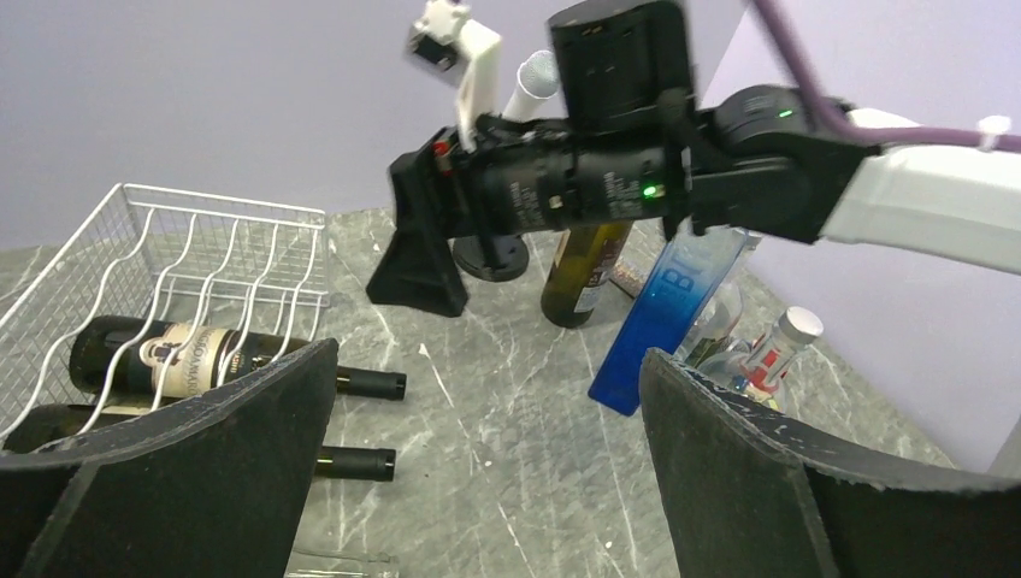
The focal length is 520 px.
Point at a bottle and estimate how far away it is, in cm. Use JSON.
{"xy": [590, 247], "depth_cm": 61.8}
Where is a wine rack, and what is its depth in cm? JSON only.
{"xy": [182, 255], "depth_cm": 65.4}
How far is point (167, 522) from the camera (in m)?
0.07
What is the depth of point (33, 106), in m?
0.53
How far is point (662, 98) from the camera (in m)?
0.25
